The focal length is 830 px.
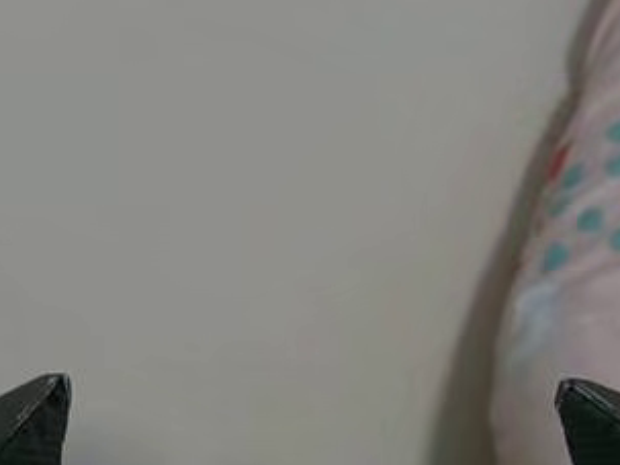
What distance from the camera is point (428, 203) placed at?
1.456ft

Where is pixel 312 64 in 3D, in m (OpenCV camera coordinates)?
(0.000, -0.095, 0.490)

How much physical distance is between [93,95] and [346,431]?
0.743 ft

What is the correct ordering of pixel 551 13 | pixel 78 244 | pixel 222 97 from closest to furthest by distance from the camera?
pixel 78 244, pixel 222 97, pixel 551 13

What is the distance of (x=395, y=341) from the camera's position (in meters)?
0.396

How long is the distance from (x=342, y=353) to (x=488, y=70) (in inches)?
8.35

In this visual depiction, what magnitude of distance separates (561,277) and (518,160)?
0.143m

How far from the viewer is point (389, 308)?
0.405 meters

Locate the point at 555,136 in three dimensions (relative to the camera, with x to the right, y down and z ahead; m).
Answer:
(0.136, -0.053, 0.484)

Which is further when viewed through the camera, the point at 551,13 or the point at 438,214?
the point at 551,13

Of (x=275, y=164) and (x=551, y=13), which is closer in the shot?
(x=275, y=164)

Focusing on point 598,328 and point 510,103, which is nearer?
point 598,328

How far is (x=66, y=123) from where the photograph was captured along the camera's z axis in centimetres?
43.8

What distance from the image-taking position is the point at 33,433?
9.4 cm

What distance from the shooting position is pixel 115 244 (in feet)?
1.314

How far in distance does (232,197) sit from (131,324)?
0.088 m

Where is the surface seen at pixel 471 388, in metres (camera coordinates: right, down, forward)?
(0.074, 0.072, 0.388)

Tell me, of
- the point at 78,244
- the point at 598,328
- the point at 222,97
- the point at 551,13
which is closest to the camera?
the point at 598,328

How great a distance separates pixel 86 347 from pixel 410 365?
149mm

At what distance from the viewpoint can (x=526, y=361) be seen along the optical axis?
31.7 centimetres

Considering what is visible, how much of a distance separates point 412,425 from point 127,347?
0.133 metres

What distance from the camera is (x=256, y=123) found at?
0.458 metres

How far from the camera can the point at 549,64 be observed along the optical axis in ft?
1.702
